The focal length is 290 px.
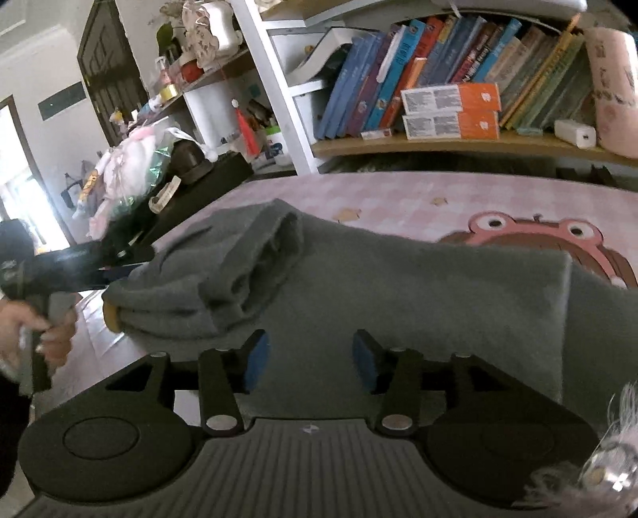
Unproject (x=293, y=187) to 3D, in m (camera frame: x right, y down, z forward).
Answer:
(-0.026, -0.135, 0.509)

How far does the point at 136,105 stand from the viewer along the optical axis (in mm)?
1391

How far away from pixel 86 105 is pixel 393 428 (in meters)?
2.916

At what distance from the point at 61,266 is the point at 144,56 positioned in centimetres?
148.6

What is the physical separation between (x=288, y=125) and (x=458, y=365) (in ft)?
1.712

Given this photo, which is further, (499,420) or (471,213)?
(471,213)

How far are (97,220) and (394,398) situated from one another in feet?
2.526

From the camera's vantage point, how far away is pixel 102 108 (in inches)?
67.52

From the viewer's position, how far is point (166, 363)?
0.077 metres

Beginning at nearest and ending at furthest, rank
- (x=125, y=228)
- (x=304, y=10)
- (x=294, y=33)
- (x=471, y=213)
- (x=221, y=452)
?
1. (x=221, y=452)
2. (x=471, y=213)
3. (x=304, y=10)
4. (x=294, y=33)
5. (x=125, y=228)

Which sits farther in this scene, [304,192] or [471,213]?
[304,192]

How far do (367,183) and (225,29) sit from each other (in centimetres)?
43.6

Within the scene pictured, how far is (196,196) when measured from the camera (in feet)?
2.033

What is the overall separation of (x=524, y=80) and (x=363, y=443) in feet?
1.589

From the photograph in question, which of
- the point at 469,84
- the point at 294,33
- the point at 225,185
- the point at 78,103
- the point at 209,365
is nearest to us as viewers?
the point at 209,365

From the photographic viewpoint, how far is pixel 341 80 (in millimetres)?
474

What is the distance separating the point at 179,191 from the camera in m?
0.634

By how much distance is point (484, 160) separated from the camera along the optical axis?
0.461 m

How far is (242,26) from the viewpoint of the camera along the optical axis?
40.4cm

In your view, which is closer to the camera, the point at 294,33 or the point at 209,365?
the point at 209,365

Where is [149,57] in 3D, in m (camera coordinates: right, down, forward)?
(-0.786, -1.030, 1.053)

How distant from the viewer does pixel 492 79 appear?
31.0 cm

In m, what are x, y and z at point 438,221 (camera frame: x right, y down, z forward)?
(0.130, -0.043, 0.276)
